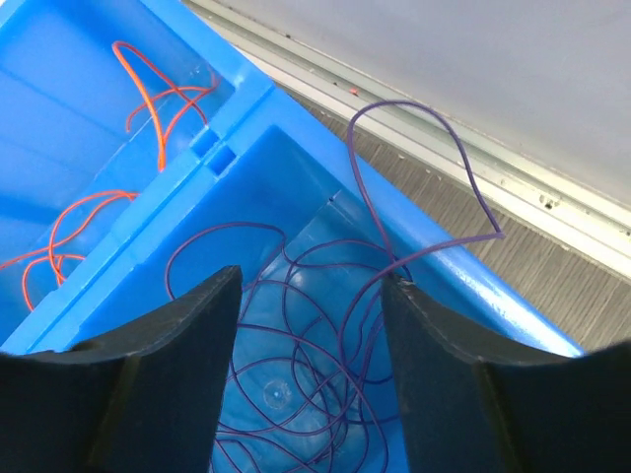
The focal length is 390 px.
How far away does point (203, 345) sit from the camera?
0.095m

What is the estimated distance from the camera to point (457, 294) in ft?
0.423

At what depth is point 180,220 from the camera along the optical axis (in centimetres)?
15.3

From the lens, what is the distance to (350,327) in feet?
0.778

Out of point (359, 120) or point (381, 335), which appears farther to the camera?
point (359, 120)

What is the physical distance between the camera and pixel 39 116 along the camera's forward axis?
237 mm

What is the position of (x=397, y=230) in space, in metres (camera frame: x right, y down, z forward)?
(0.028, -0.002, 0.133)

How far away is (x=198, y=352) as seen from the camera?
0.091m

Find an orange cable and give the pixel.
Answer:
(154, 110)

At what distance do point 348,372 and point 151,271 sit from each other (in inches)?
5.14

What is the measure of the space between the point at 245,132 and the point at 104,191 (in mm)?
195

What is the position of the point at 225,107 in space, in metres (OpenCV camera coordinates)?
(-0.037, -0.052, 0.155)

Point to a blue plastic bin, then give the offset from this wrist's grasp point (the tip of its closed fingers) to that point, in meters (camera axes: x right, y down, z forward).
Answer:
(247,109), offset (-0.025, -0.068, 0.003)

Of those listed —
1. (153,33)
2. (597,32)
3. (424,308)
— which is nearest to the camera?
(424,308)

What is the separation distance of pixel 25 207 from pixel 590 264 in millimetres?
368

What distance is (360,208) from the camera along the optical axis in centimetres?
14.6

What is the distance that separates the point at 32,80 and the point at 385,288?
234 mm

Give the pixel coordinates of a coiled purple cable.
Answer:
(307,336)

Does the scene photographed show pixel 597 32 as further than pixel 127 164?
No

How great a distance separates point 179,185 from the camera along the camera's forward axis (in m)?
0.155
